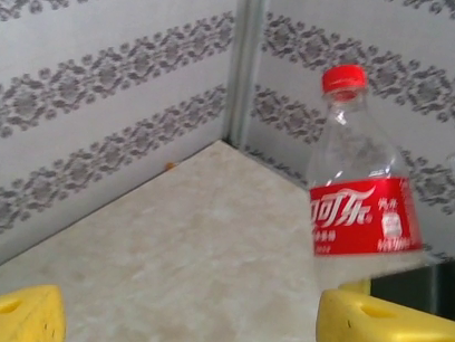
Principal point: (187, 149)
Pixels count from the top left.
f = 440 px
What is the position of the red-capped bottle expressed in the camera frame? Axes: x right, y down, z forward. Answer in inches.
(4.2, 1.8, 10.5)
